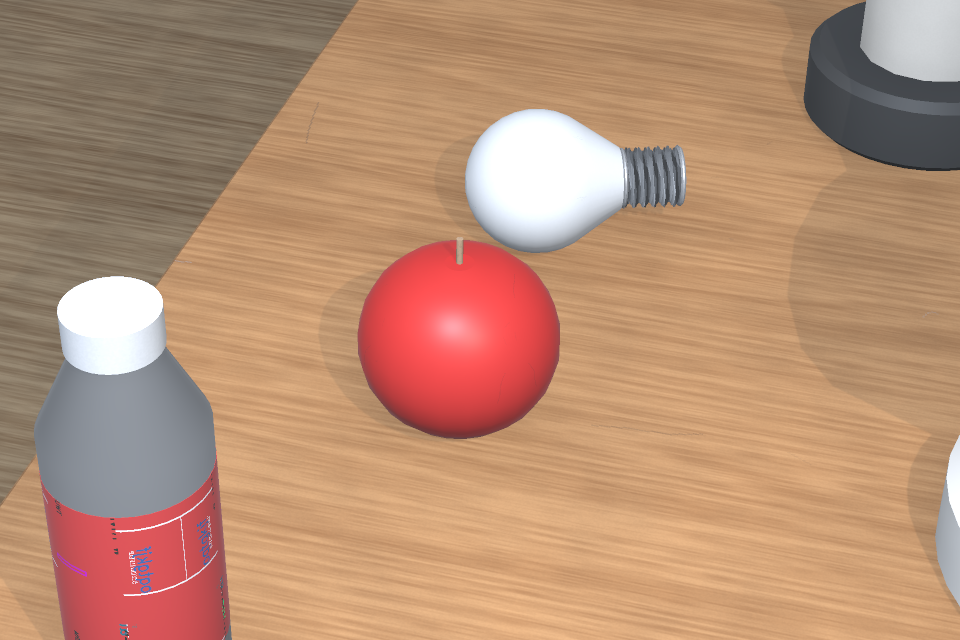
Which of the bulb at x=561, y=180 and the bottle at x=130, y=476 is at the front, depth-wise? Going with the bottle.
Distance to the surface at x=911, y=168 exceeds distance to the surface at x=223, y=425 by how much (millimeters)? The surface at x=911, y=168 is farther by 148mm.
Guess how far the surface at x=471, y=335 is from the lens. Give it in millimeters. Around 720mm.
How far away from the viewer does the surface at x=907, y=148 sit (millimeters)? I'd say 908mm.
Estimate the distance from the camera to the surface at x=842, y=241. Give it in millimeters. Maybe 872mm.
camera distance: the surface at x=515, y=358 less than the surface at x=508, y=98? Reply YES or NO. YES
